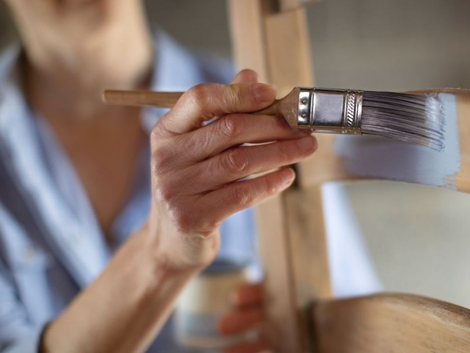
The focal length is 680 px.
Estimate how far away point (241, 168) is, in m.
0.464
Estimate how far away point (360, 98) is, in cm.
44.5
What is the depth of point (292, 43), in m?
0.585
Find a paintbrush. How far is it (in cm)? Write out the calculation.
Location: (337, 112)
Edges: (103, 92), (444, 120)
Size in the image = √((444 - 103)² + (120 - 92)²) = 342 px
True size ≈ 22.4 cm
Distance from the camera = focal length · true size / size in the image = 680 · 22.4 / 342 = 44.5 cm
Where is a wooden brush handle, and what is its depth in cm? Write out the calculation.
Location: (172, 98)
Edges: (105, 96), (296, 107)
Size in the image = √((296 - 105)² + (107 - 96)²) = 191 px
True size ≈ 14.0 cm
Distance from the camera = focal length · true size / size in the image = 680 · 14.0 / 191 = 49.8 cm
